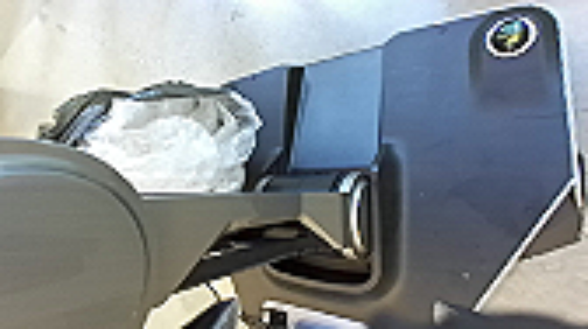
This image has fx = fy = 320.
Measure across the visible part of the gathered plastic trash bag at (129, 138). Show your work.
True size ~ 27.5 cm
Edge pixels: (43, 138), (253, 138)
Apparent size = 253 - 43 = 210 px
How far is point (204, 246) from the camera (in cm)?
24.7
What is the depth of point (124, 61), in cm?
144.7
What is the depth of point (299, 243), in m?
0.374
